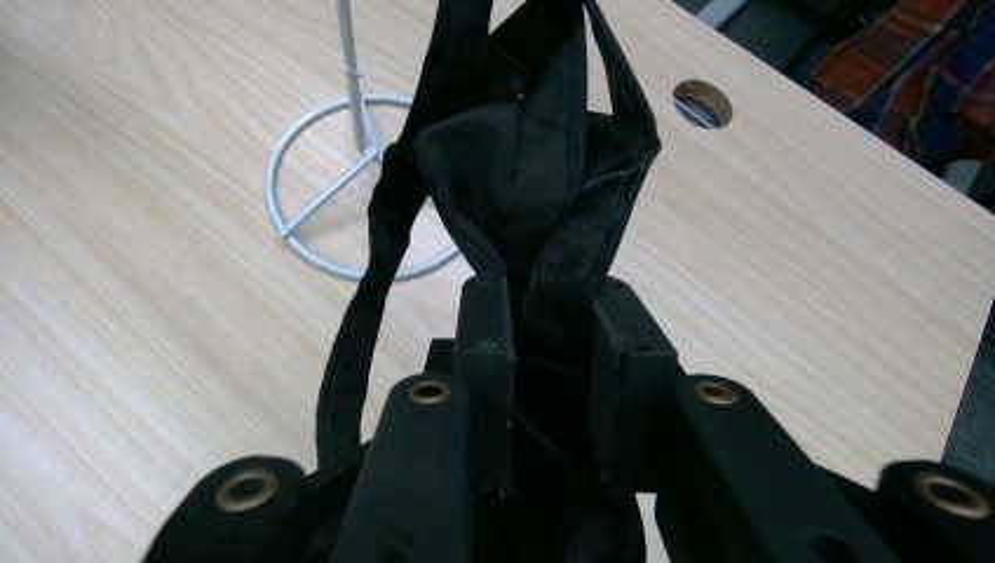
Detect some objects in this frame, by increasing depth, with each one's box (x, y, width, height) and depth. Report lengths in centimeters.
white wire stand: [265, 0, 193, 279]; 30.3 cm
plaid cloth: [803, 0, 192, 167]; 82.9 cm

